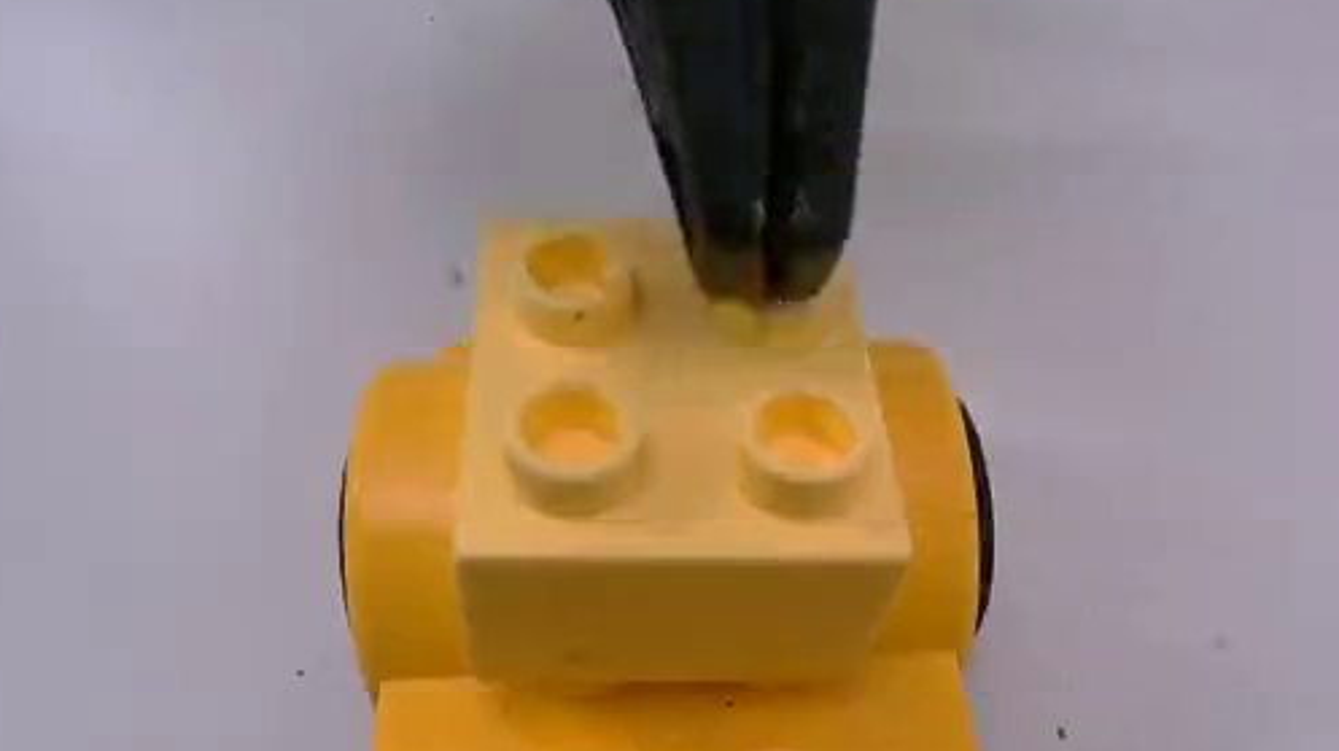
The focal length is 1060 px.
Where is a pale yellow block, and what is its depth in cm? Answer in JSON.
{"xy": [680, 612], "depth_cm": 7.9}
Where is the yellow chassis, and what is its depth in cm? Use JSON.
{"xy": [680, 725], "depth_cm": 8.9}
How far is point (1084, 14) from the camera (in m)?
0.197
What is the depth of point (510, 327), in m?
0.084
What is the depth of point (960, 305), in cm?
15.0
